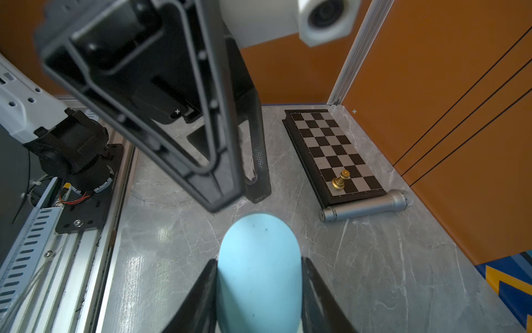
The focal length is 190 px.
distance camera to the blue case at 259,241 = 0.088 m.
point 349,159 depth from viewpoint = 0.499 m.
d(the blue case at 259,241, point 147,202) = 0.379 m.
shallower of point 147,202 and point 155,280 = Point 155,280.
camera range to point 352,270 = 0.360 m.
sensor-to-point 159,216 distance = 0.372 m.
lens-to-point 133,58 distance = 0.071 m.
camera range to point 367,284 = 0.350 m.
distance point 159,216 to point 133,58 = 0.365 m.
